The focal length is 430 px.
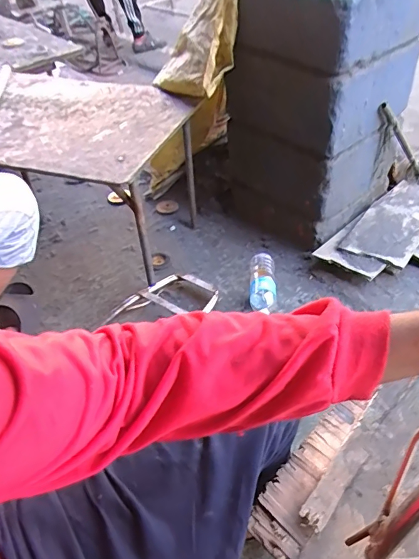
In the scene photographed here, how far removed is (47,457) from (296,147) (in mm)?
1351

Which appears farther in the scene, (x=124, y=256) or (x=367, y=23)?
(x=124, y=256)

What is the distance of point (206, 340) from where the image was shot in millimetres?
289

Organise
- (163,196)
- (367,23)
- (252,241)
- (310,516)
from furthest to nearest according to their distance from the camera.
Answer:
(163,196) → (252,241) → (367,23) → (310,516)

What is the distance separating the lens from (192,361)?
286mm

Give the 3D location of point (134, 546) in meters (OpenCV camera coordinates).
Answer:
(-0.071, 0.254, 0.381)

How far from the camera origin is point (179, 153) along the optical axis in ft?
5.531

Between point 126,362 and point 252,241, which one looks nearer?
point 126,362

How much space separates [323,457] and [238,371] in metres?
0.336

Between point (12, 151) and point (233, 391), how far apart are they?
113.2cm

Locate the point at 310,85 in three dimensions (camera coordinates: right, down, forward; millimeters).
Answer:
(289, -529, 1301)

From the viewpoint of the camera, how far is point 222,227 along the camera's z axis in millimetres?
1645

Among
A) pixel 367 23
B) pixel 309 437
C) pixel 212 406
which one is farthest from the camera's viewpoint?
pixel 367 23

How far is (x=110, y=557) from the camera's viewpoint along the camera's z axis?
0.368 metres

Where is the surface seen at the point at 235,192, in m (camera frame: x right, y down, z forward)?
(0.102, -0.301, 1.648)

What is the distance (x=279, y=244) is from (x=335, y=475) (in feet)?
3.493

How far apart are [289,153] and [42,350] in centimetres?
133.4

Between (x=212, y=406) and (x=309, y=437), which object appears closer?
(x=212, y=406)

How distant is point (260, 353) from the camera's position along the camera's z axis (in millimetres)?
287

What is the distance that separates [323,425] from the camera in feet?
1.903

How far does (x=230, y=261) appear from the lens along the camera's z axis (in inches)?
58.87

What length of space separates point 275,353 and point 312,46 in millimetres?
1133

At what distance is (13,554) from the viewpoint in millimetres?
357
